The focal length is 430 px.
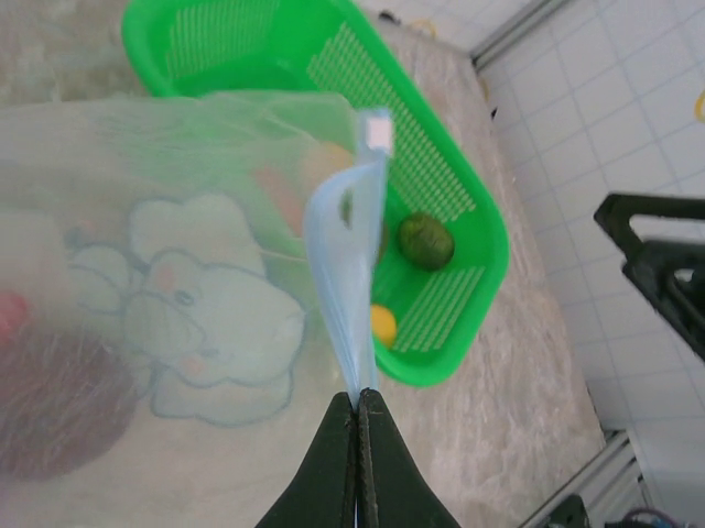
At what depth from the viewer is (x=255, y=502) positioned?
30.5cm

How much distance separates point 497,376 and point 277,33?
480 mm

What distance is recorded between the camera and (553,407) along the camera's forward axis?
61.0 cm

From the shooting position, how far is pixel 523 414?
0.563m

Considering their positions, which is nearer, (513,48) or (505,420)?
(505,420)

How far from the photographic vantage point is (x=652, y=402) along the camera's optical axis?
0.683 meters

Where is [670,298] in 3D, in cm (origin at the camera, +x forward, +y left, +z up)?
(14.6, -10.9, -1.1)

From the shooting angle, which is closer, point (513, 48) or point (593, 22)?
point (593, 22)

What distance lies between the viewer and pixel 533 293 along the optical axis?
67.4 cm

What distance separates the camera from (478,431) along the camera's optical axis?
0.502m

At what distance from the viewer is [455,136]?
676 mm

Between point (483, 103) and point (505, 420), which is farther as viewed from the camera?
point (483, 103)

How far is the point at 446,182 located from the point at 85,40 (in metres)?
0.369

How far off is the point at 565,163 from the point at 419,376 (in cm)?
59.2

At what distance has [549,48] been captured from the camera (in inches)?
30.12

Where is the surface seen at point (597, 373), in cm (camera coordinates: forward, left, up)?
(74.2, -42.7, -18.6)

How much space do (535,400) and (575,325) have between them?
24.3 cm
